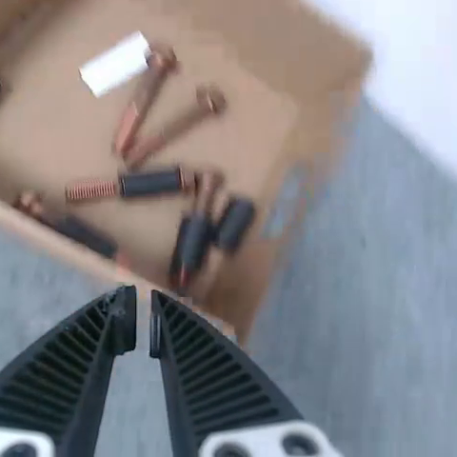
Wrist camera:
Q: I'm wondering whether the white tag is less wide than 4 centimetres. True or false?
A: true
Q: Depth estimate for the white tag, please. Measure in cm. Just the number.
A: 26.9
Q: How far from the camera would you say the cardboard box is? Measure in cm. Just the number.
A: 25.0
